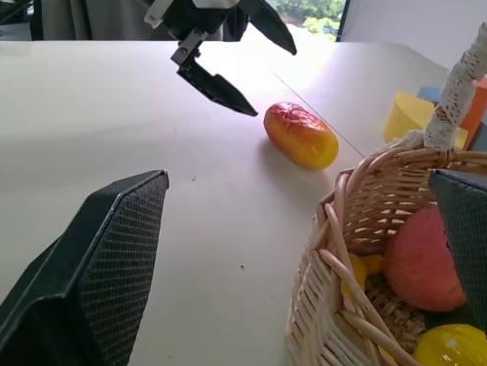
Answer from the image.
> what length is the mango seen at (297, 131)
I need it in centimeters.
The estimate for the length of the mango seen at (297, 131) is 9.1cm.
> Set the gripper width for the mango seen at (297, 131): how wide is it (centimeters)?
The width of the mango seen at (297, 131) is 5.3cm.
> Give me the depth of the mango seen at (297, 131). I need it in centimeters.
In camera coordinates, the mango seen at (297, 131) has a depth of 39.8cm.
